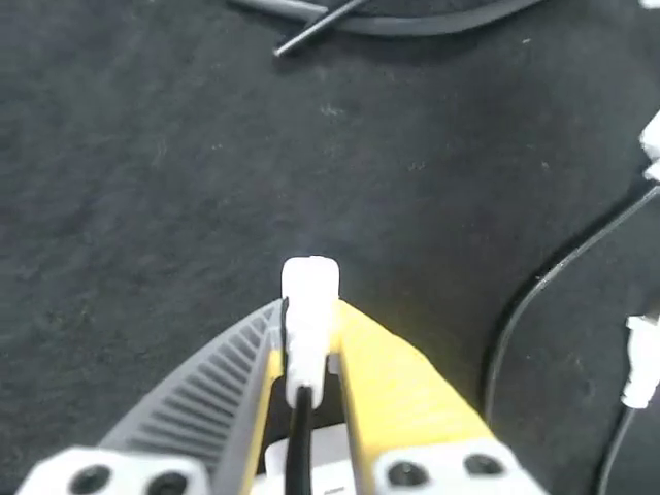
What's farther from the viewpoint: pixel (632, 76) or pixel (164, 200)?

pixel (632, 76)

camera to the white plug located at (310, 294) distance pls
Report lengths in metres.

0.128 m

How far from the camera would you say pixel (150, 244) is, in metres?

0.129 m

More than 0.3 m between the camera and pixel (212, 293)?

no

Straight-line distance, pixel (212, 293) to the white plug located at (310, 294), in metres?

0.031 m

